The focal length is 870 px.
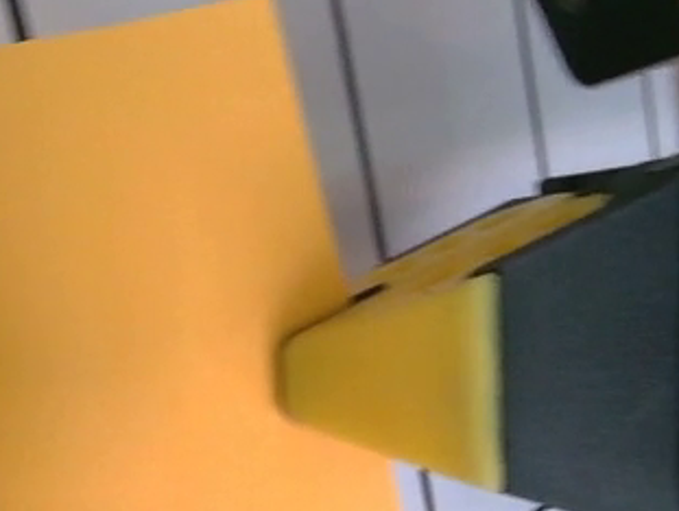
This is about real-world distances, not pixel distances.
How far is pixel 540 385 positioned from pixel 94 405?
0.070 metres

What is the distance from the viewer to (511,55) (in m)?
0.314

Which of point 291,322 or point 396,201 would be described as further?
point 396,201

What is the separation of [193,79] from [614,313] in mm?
77

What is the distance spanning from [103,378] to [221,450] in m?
0.025

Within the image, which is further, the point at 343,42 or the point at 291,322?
the point at 343,42

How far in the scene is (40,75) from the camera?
0.429ft

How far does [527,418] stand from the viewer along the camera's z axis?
0.139 m

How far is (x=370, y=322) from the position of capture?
0.474ft

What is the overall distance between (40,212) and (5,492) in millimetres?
46

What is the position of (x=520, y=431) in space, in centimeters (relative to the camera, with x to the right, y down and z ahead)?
(2.8, 2.8, 13.9)

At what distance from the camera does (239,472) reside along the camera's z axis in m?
0.148

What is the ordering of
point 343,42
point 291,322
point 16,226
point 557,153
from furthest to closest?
point 557,153
point 343,42
point 291,322
point 16,226

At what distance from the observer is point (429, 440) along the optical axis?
5.50 inches

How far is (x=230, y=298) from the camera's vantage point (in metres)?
0.148

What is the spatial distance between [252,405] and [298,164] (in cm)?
4.3

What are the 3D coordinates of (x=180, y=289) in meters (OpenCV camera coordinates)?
(-0.026, 0.006, 0.142)

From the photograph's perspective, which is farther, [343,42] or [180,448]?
[343,42]

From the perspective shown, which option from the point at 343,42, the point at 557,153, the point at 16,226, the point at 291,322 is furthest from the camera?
the point at 557,153

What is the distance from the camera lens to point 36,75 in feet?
0.429

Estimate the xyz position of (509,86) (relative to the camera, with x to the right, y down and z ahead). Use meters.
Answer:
(0.056, -0.056, 0.313)

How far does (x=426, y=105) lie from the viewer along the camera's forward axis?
0.897 ft

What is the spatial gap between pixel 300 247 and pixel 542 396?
48 mm
